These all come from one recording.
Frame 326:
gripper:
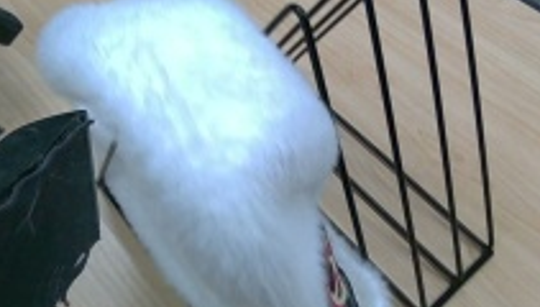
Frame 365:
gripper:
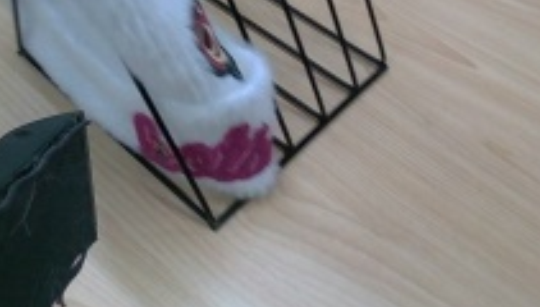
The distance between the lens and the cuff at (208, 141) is 0.271 m.
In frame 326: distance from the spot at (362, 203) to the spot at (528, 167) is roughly 0.122 m
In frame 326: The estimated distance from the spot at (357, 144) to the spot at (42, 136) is 0.317 m.
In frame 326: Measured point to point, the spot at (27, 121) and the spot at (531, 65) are 0.383 m apart.
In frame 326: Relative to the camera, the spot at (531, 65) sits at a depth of 0.434 m.
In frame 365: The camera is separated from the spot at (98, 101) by 0.304 m.
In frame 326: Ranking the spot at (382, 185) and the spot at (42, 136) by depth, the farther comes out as the spot at (382, 185).
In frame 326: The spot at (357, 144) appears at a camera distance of 0.384 m.
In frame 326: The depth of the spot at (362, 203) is 0.358 m.
